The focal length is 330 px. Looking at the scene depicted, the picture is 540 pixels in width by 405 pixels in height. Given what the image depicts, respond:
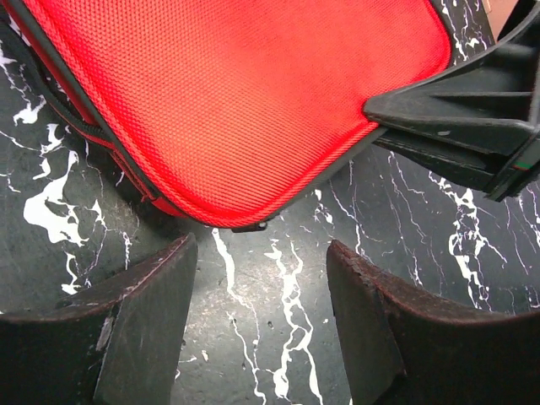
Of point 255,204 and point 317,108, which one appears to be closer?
point 255,204

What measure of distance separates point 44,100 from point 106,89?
0.110 metres

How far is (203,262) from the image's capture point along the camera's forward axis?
0.230 meters

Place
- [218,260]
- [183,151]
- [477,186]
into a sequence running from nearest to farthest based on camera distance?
[183,151] → [477,186] → [218,260]

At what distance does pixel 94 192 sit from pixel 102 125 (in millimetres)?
94

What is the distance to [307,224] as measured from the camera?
10.43 inches

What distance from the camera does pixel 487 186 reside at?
194 mm

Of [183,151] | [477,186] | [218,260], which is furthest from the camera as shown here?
[218,260]

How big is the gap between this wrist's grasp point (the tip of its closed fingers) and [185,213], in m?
0.037

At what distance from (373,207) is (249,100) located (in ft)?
0.591

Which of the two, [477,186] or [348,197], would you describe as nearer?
[477,186]

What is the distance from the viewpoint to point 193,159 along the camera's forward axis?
136 millimetres

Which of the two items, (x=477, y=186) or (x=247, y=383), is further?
(x=247, y=383)

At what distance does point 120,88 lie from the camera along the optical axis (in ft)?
0.411

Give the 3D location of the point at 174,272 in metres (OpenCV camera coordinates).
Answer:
(-0.031, 0.023, 0.114)

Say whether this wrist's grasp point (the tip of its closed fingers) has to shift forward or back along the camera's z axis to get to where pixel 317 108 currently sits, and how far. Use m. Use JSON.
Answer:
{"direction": "forward", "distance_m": 0.024}

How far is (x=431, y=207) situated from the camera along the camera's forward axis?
0.320 meters

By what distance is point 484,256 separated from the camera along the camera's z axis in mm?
345

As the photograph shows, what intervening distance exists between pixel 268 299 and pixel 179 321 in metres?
0.132

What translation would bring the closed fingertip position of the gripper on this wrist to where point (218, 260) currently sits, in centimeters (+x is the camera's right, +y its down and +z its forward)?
(-3.1, 2.0, 8.5)

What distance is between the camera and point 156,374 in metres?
0.097

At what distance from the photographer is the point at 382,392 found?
0.257ft

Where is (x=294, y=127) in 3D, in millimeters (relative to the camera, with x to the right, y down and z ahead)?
(15, -38, 163)

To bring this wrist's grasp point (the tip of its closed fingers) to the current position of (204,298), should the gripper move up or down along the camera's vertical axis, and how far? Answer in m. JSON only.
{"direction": "down", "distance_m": 0.045}

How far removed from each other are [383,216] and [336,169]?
0.140m

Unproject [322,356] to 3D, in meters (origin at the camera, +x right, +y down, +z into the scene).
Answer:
(0.046, 0.119, 0.259)

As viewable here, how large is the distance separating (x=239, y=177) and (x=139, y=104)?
49mm
